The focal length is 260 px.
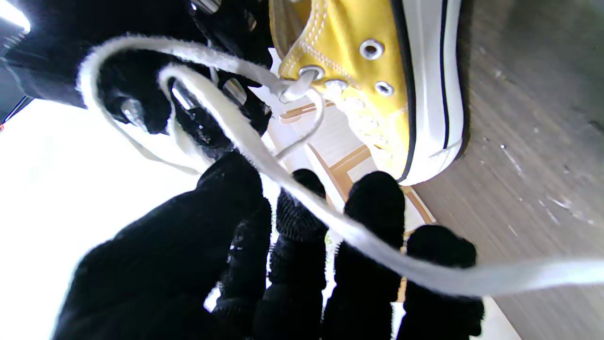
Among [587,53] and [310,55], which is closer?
[587,53]

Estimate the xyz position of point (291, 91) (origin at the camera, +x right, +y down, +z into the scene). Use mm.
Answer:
(-1, -42, 117)

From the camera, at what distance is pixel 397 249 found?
3.30 inches

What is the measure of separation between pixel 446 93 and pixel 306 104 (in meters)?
0.42

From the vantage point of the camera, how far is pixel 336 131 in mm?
486

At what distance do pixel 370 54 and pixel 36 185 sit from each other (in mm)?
982

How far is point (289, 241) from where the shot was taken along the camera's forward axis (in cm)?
10.6

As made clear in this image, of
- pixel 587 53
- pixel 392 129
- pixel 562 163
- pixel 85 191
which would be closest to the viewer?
pixel 587 53

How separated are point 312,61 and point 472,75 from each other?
7.5 centimetres

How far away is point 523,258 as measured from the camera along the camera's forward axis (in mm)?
172

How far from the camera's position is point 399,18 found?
0.09 metres

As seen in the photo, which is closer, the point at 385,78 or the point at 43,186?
the point at 385,78

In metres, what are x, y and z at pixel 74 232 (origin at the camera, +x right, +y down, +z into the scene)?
(-0.538, 0.120, 0.630)

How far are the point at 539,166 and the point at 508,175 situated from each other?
0.089ft

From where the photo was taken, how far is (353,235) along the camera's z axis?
8.6 centimetres

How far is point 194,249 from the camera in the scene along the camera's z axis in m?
0.06

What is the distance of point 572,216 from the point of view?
0.342 ft
